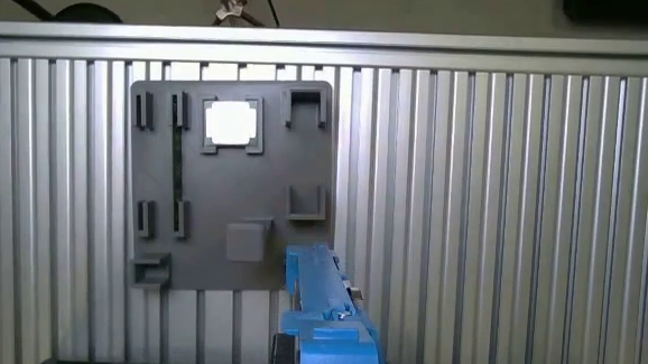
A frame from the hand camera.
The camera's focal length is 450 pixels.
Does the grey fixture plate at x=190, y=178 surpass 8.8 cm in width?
yes

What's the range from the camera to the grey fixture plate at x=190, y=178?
45.9 cm.

